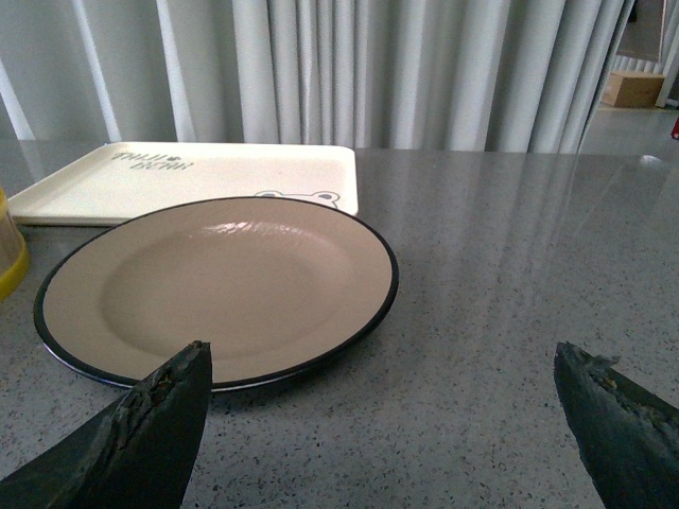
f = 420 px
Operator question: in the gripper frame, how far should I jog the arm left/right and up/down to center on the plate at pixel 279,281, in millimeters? Left: 55 millimeters / down: 109 millimeters
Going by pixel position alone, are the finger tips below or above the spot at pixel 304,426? Above
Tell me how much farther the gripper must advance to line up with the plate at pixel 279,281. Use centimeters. 19.8 centimeters
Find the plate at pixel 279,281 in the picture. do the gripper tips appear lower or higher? Lower
